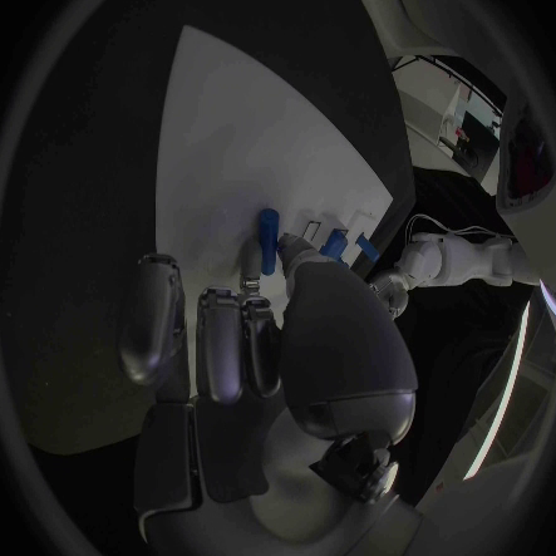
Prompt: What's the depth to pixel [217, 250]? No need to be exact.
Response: about 0.11 m

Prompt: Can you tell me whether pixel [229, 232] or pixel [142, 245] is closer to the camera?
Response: pixel [142, 245]

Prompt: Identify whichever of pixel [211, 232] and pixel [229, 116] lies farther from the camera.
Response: pixel [211, 232]

